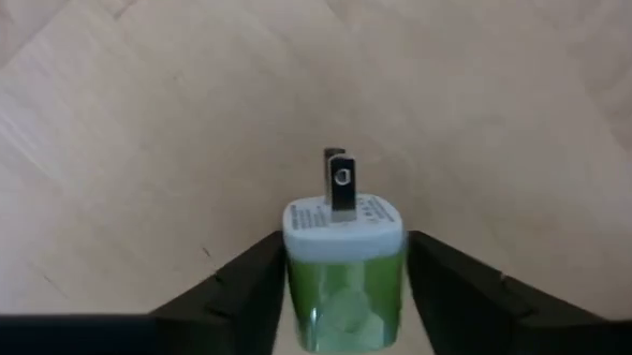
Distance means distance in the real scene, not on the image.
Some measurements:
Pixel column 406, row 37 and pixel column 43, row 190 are 114 mm apart.
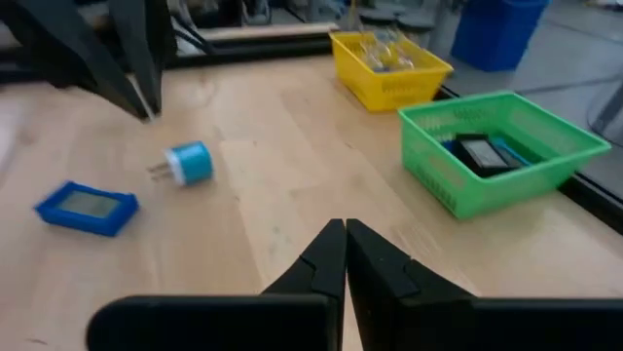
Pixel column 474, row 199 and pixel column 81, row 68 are 275 mm apart.
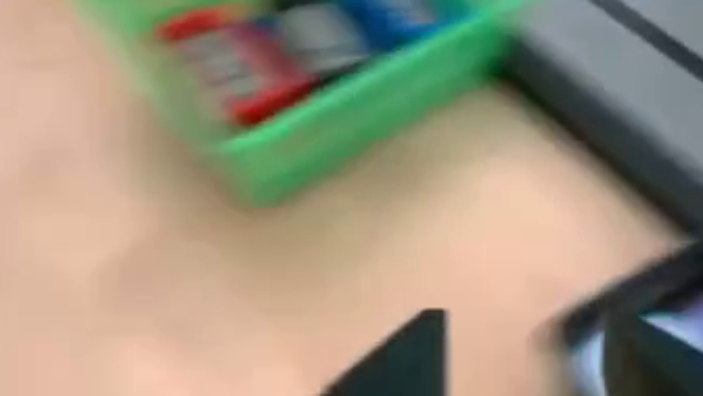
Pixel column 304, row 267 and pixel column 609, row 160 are 140 mm apart.
